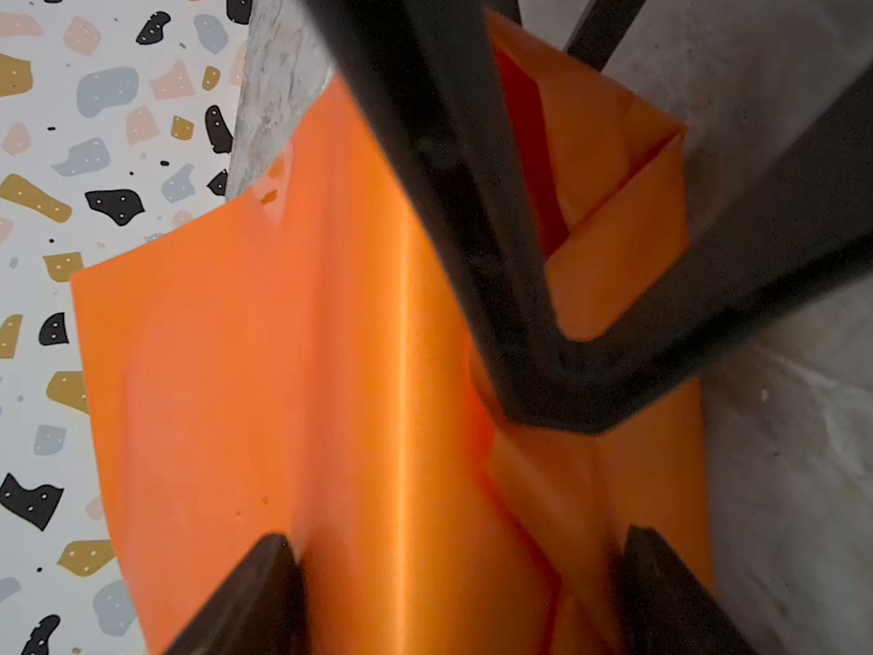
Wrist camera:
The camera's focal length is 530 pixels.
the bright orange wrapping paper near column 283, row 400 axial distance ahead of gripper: 25 millimeters.
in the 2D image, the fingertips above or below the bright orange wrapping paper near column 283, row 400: Below.
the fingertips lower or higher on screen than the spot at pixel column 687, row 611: Higher.
